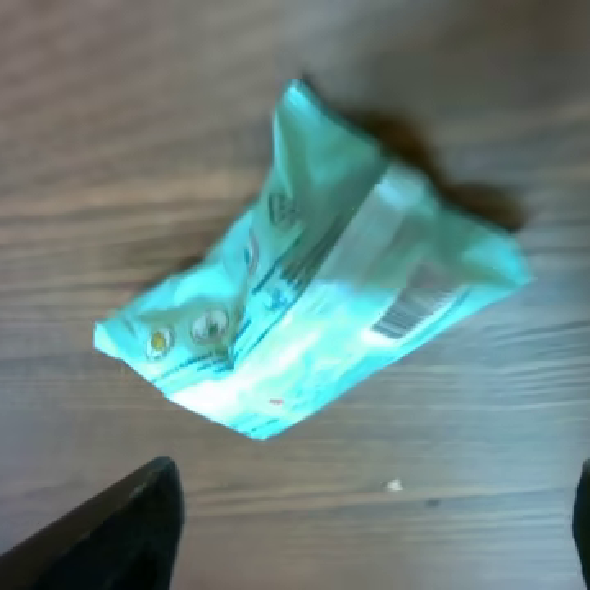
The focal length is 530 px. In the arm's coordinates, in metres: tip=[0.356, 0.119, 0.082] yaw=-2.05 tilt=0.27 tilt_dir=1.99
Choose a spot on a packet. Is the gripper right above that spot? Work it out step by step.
Packet: at (349, 267)
Going straight down, the gripper lands at: (414, 291)
Gap right in the image ≈ -0.018 m
Gap up in the image ≈ 0.006 m
Image right, in the arm's axes = (cos(yaw), sin(yaw)) = (cos(-2.05), sin(-2.05)) = (-0.461, -0.887)
Image up, in the arm's axes = (-sin(yaw), cos(yaw)) = (0.887, -0.461)
Move = gap right × image right + gap up × image up = -0.018 × (-0.461, -0.887) + 0.006 × (0.887, -0.461) = (0.014, 0.013) m
Goal = tip + move = (0.356, 0.119) + (0.014, 0.013) = (0.370, 0.132) m
Distance to move = √(0.014² + 0.013²) = 0.019 m
Lined up (within 0.02 m)? 0.019 < 0.02, so yes
